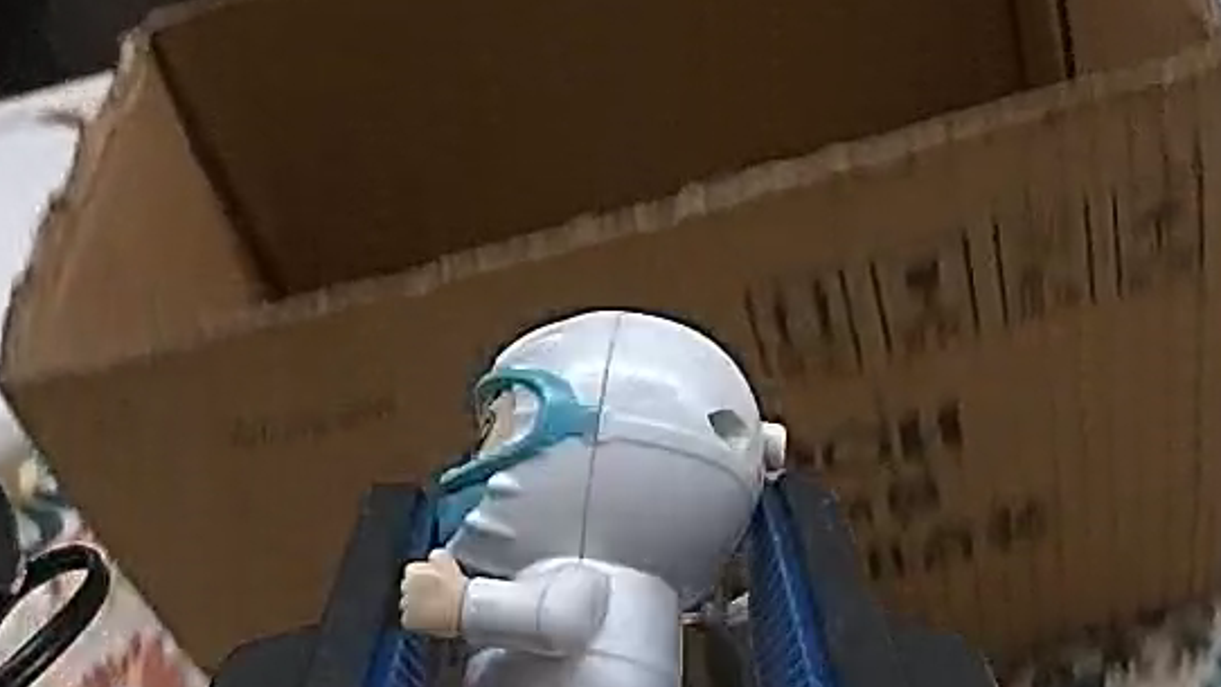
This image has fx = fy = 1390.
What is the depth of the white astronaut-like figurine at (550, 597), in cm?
11.2
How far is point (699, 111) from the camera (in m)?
0.374
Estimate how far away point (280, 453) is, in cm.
24.6
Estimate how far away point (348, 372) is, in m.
0.235
